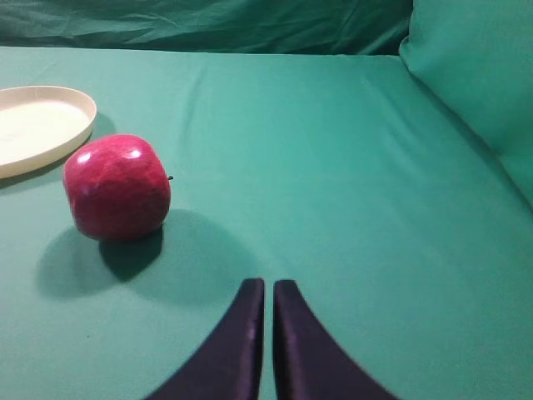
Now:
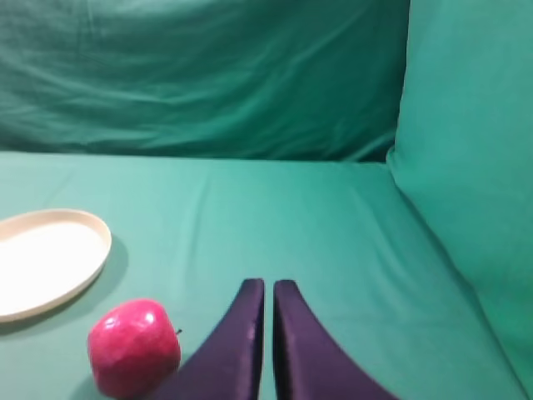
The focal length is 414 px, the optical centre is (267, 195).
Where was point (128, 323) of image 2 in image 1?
[108, 149]
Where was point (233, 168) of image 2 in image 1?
[231, 60]
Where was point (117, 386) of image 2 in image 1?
[97, 218]
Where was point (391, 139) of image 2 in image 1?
[405, 29]
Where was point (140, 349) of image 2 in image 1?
[121, 176]
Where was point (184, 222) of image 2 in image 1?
[177, 102]
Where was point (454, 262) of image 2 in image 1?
[474, 130]
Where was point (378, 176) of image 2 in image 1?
[390, 66]
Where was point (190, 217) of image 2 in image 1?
[183, 98]
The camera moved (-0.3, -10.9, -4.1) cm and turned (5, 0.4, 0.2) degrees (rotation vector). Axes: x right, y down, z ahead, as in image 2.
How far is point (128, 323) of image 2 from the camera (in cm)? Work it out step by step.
Match in image 1: (108, 149)
Lens distortion: small
With the camera's turn undone = (108, 149) rotated by (-5, -0.4, -0.2) degrees = (106, 186)
Shift in y = 186 - 323 = -137 px
Pixels from centre = 186 - 195 = -9 px
Depth = (focal length * move down - pixels from centre * move ahead) / shift = (414 * (-10.9) - (-9) * (-4.1)) / (-137) = (-4512.6 - 36.9) / (-137) = -4549.5 / (-137) = 33.2 cm
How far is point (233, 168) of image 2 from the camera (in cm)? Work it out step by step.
Match in image 1: (231, 60)
Lens distortion: small
With the camera's turn undone = (231, 60) rotated by (-5, -0.4, -0.2) degrees = (229, 99)
Shift in y = 99 - 168 = -69 px
Pixels from centre = 99 - 195 = -96 px
Depth = (focal length * move down - pixels from centre * move ahead) / shift = (414 * (-10.9) - (-96) * (-4.1)) / (-69) = (-4512.6 - 393.6) / (-69) = -4906.2 / (-69) = 71.1 cm
